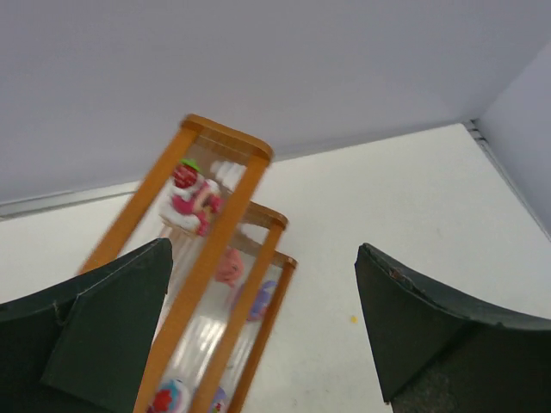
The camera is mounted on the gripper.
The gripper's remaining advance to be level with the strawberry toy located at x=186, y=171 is 11.4 centimeters.
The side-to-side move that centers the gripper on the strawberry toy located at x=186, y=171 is 6.7 centimeters to the left.
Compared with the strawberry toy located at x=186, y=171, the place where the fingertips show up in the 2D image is lower.
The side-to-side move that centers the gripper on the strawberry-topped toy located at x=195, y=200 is 6.2 centimeters to the left.
